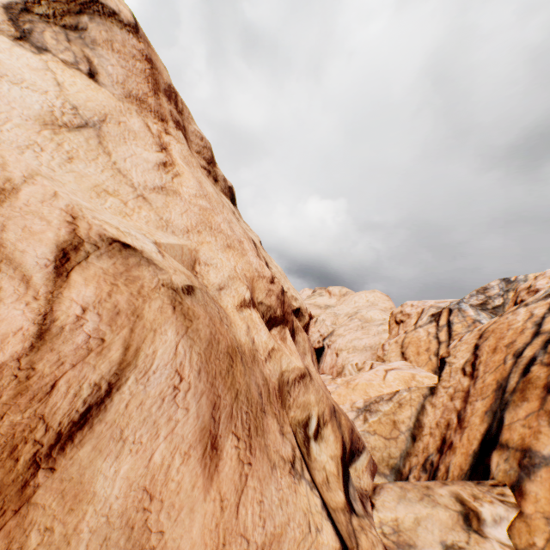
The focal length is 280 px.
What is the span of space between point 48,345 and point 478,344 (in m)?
17.9

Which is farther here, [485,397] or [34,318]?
[485,397]

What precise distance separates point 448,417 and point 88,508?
15777 mm

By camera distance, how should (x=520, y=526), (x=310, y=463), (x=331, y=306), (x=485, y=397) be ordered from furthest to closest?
1. (x=331, y=306)
2. (x=485, y=397)
3. (x=520, y=526)
4. (x=310, y=463)

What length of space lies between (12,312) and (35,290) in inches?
8.8

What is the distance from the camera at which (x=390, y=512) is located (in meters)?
7.73

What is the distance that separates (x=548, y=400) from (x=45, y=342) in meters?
11.7

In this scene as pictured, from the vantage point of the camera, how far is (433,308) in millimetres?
26875

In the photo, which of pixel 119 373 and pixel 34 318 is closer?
pixel 34 318

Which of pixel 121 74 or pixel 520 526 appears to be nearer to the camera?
pixel 121 74

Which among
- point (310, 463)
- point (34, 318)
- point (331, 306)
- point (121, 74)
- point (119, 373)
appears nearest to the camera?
point (34, 318)

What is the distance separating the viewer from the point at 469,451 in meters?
10.1

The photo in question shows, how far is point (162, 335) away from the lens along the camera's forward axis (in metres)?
2.74

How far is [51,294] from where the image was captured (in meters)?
2.29

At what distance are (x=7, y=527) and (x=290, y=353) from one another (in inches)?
179

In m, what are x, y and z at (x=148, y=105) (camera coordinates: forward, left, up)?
(6.26, 2.88, 3.86)

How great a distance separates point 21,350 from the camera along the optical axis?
2.03 metres

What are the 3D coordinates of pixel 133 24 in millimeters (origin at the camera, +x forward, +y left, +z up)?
(6973, 3584, 6352)

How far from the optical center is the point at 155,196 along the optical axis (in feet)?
15.5

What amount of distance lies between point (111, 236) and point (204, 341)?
1.49m

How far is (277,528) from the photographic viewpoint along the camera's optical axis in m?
2.95

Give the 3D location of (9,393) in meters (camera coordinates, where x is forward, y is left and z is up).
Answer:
(1.91, 1.84, -0.82)

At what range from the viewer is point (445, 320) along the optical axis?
23.6 m
